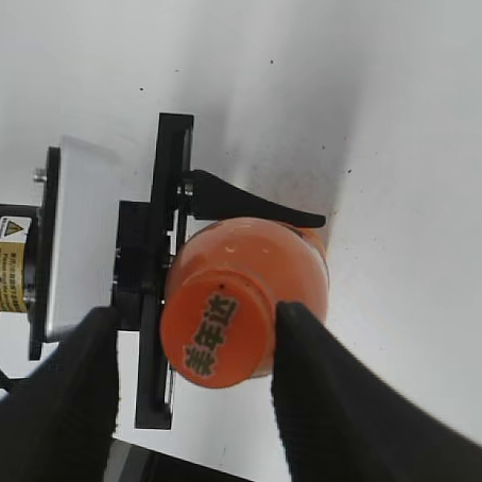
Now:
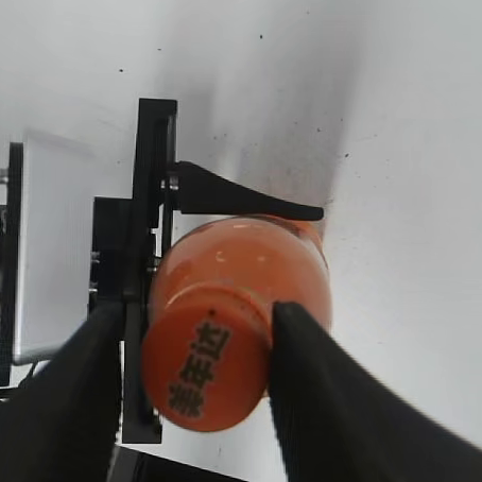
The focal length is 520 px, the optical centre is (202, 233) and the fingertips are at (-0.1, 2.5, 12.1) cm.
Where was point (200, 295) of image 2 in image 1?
[211, 275]
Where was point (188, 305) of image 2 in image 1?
[201, 281]
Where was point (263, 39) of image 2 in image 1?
[274, 64]
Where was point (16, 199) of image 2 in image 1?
[52, 196]
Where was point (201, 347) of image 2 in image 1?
[212, 315]
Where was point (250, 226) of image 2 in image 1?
[256, 224]
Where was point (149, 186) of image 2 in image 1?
[166, 191]
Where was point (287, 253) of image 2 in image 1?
[289, 247]
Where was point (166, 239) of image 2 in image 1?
[180, 239]
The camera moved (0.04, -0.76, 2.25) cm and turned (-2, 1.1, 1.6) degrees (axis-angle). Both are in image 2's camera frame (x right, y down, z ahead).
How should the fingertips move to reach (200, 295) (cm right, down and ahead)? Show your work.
Same point in image 1: (211, 275)
Lens distortion: small
With the camera's turn undone = (211, 275) rotated by (2, -1.1, -1.6) degrees = (202, 257)
Parallax in y = 257 - 295 = -38 px
Pixels from centre = 257 - 233 = 24 px
Depth = (focal length · move down - pixels from centre · move ahead) / parallax = (520 · (-0.76) - 24 · 2.25) / (-38) = (-395.2 - 54) / (-38) = -449.2 / (-38) = 11.8 cm
Right of the camera = (x - centre x) · depth / focal length = (200 - 202) · 11.8 / 520 = 0.0 cm
Down from the camera = (y - centre y) · depth / focal length = (295 - 233) · 11.8 / 520 = 1.4 cm
From the fingertips = (right, down, depth) - fingertips = (0.0, 1.4, 11.8) - (-0.1, 2.5, 12.1) = (0.1, -1.1, -0.3) cm
Between the fingers? maybe
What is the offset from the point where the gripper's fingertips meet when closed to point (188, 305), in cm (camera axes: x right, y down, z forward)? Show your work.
Same point in image 1: (201, 281)
Lens distortion: small
With the camera's turn undone = (201, 281) rotated by (2, -1.1, -1.6) degrees = (192, 263)
Parallax in y = 263 - 305 = -42 px
Pixels from centre = 263 - 233 = 30 px
Depth = (focal length · move down - pixels from centre · move ahead) / parallax = (520 · (-0.76) - 30 · 2.25) / (-42) = (-395.2 - 67.5) / (-42) = -462.7 / (-42) = 11.0 cm
Right of the camera = (x - centre x) · depth / focal length = (188 - 202) · 11.0 / 520 = -0.3 cm
Down from the camera = (y - centre y) · depth / focal length = (305 - 233) · 11.0 / 520 = 1.5 cm
From the fingertips = (right, down, depth) - fingertips = (-0.3, 1.5, 11.0) - (-0.1, 2.5, 12.1) = (-0.2, -1.0, -1.1) cm
Between the fingers? maybe
